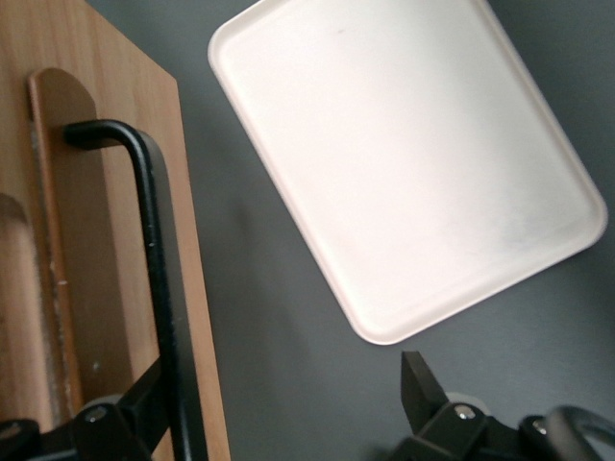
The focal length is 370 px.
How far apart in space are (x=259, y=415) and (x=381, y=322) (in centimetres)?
16.8

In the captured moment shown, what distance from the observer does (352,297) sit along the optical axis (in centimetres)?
38.9

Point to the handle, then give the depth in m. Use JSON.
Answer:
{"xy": [159, 279], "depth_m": 0.130}

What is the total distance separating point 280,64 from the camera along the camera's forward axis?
39.6 cm

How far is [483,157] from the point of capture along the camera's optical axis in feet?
1.220

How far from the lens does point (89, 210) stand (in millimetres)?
153

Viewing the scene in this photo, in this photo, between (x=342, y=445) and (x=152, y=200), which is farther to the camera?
(x=342, y=445)

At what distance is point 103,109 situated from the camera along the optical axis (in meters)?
0.178

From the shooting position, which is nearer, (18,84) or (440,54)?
(18,84)

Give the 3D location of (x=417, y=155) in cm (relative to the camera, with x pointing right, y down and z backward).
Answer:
(10.8, -7.8, -37.9)

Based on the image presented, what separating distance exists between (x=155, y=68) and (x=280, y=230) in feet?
0.653

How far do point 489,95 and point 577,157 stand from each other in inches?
4.14

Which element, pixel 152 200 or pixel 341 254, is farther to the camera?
pixel 341 254

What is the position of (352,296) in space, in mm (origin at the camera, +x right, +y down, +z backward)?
(42, 68, -389)

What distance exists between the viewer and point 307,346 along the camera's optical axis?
395 millimetres

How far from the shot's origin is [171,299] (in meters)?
0.130

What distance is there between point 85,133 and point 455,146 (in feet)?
1.092

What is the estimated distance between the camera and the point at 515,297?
1.212 feet
